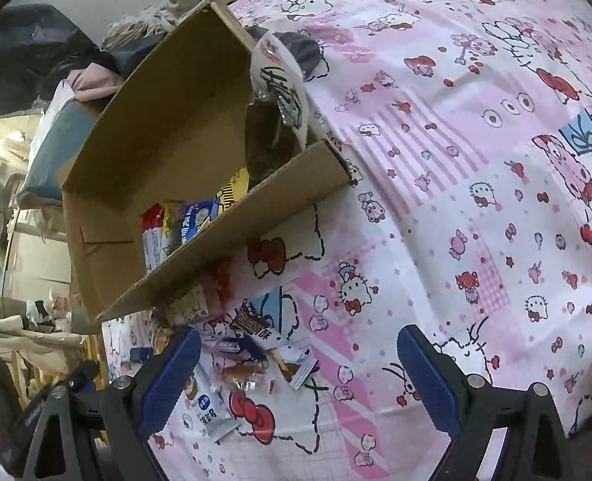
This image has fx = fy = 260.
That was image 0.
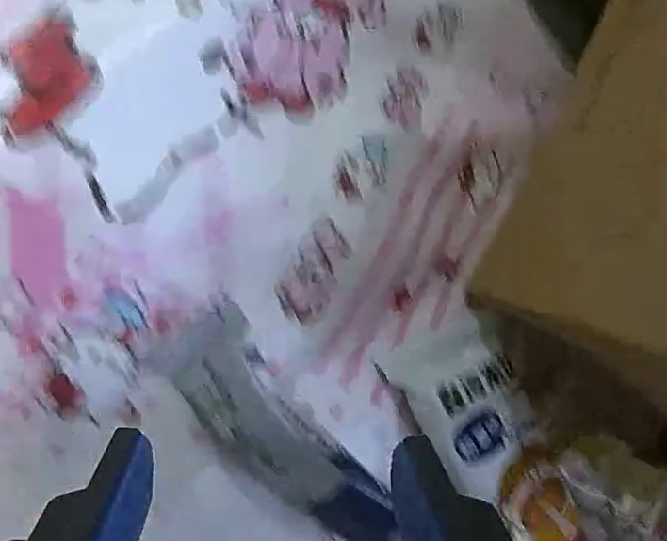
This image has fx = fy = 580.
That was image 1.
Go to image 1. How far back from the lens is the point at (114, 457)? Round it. Depth: 10cm.
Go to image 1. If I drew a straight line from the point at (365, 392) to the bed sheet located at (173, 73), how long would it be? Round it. It comes to 11cm.
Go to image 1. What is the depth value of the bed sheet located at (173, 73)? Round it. I'd estimate 16cm.
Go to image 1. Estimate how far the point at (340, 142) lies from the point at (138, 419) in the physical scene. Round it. Approximately 10cm.
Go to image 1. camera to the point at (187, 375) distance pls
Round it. That's 15cm.
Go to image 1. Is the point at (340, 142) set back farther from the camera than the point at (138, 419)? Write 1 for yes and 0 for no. 1
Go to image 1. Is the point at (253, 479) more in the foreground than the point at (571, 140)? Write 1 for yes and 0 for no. 1
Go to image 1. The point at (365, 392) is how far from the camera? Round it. About 16cm.
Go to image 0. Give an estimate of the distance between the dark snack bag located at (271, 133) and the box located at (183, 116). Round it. About 18cm.
